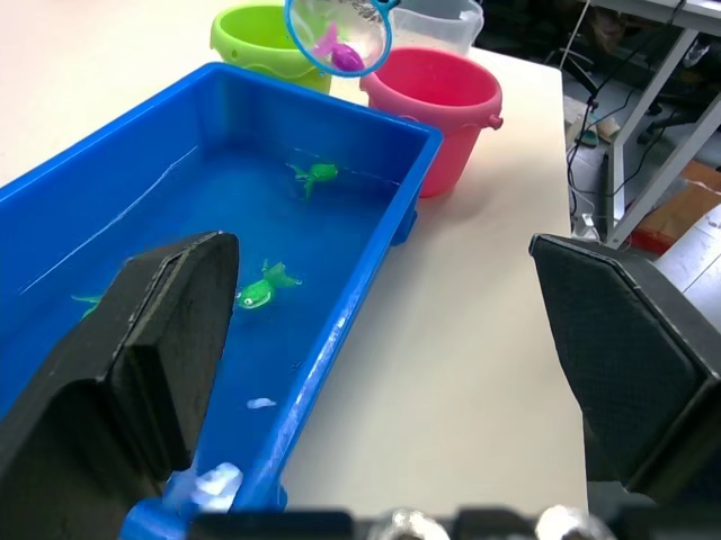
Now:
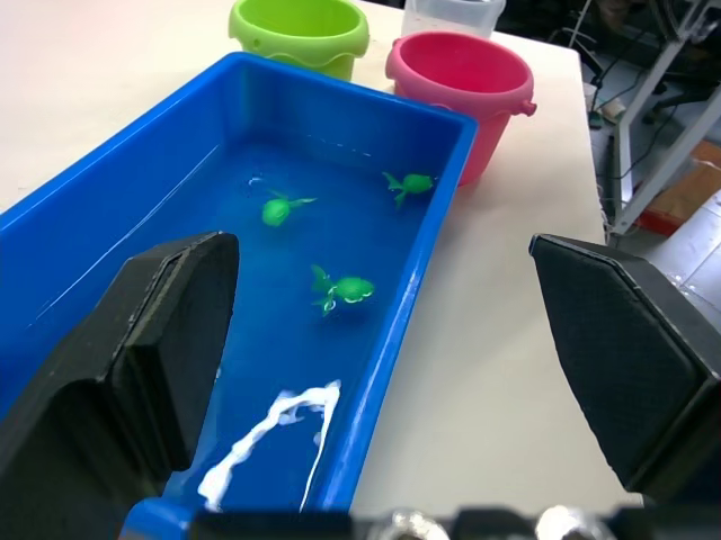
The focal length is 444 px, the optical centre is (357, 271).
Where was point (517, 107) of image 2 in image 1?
[484, 121]
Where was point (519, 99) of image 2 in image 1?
[487, 113]
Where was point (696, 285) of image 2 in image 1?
hidden
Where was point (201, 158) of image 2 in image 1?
[175, 161]
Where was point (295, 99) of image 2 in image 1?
[270, 108]
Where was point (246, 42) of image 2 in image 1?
[224, 53]
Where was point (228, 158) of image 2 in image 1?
[204, 163]
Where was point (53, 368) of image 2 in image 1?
on the gripper
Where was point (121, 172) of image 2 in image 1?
[90, 172]
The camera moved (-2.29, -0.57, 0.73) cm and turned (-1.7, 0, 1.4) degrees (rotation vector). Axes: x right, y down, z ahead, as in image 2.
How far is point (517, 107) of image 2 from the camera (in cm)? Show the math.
In image 1: (484, 121)
Lens distortion: small
Without the rotation = (484, 121) rotated by (1.7, 0, -1.4) degrees = (481, 103)
Disparity in x = 481 − 517 = -36 px
Pixels from centre = 481 − 357 = 124 px
Depth = (focal length × move right − pixels from centre × move ahead) / disparity = (444 × (-2.29) − 124 × 0.73) / (-36) = (-1016.76 − 90.52) / (-36) = -1107.28 / (-36) = 30.8 cm
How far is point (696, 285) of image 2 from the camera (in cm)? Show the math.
In image 1: hidden, so can't triangulate
Estimated depth ≈ 119.2 cm
